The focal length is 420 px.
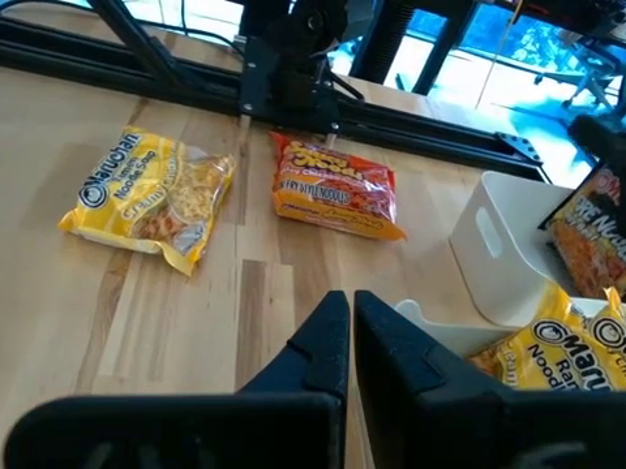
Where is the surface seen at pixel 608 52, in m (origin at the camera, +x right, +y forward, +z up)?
(2.363, 3.337, 1.456)

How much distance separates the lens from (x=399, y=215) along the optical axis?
1.547 ft

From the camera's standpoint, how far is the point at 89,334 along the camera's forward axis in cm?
28.4

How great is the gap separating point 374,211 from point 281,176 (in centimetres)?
9.5

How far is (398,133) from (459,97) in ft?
8.74

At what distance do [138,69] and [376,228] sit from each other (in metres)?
0.33

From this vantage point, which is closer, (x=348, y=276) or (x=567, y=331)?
(x=567, y=331)

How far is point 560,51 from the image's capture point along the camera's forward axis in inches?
133.75

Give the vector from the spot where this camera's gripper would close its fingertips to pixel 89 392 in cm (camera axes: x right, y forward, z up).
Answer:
(-14.9, 15.1, -7.9)

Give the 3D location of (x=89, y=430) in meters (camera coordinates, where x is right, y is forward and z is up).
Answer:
(-0.019, 0.035, -0.016)

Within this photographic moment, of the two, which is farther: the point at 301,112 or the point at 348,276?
the point at 301,112

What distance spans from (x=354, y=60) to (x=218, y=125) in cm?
124.3

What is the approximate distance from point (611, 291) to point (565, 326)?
0.06 meters

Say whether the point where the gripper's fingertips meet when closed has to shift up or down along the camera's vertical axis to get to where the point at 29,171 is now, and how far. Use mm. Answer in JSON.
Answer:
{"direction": "up", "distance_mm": 73}

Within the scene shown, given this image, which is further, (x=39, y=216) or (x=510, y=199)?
(x=510, y=199)

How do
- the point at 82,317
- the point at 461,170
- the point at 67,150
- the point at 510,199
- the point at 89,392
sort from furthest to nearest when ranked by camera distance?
the point at 461,170
the point at 510,199
the point at 67,150
the point at 82,317
the point at 89,392

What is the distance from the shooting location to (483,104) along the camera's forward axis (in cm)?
304.2

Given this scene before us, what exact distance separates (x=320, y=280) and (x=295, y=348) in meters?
0.30

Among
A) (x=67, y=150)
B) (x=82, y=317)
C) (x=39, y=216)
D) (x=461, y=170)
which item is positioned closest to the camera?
(x=82, y=317)

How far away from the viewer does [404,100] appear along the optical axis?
66.5 centimetres

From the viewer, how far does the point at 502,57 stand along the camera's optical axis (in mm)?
3420

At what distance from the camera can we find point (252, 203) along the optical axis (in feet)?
1.37

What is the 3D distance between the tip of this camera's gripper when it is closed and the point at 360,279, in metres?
0.28

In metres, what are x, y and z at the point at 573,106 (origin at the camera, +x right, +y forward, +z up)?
(2.186, 3.513, 1.079)

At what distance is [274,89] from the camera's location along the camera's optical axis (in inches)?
19.87

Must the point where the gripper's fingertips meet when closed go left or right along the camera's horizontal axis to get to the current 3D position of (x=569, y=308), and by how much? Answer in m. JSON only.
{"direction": "right", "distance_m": 0.157}

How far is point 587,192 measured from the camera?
42.8 centimetres
